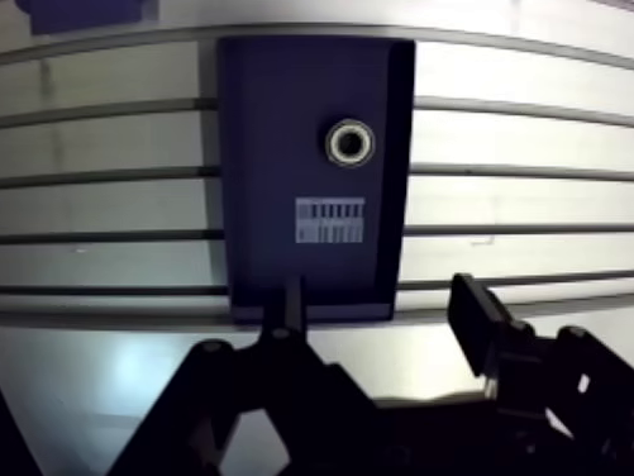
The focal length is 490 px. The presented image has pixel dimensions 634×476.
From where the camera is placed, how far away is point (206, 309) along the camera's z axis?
39.3 cm

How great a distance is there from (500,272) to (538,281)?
0.152ft

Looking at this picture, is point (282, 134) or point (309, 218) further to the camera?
point (309, 218)

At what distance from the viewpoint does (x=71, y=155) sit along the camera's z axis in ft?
1.075

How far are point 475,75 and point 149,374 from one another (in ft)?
1.197

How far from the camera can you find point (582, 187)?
14.63 inches

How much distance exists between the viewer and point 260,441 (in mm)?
454

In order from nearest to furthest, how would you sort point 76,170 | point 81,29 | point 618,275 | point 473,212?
point 81,29 < point 76,170 < point 473,212 < point 618,275

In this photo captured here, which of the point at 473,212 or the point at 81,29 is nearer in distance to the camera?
the point at 81,29

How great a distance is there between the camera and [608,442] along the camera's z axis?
0.099 meters

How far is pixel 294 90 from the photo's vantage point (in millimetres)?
319

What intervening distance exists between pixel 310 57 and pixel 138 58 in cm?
11.9

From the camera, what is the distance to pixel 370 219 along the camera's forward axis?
0.361 metres

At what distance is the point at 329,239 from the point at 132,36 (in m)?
0.209

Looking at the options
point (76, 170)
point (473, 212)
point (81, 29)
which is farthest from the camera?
point (473, 212)

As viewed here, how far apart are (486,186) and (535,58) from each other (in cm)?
10.9

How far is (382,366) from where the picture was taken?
0.420 m

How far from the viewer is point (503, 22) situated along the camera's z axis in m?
0.311

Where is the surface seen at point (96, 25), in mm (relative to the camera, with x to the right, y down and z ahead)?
(-144, -141, 275)

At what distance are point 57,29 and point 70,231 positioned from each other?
16.0cm

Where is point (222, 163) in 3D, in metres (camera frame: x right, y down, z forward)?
(-0.062, -0.049, 0.312)

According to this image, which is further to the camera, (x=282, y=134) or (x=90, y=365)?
(x=90, y=365)

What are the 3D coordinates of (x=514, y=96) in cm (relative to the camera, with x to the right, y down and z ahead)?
(15.0, -10.6, 33.5)
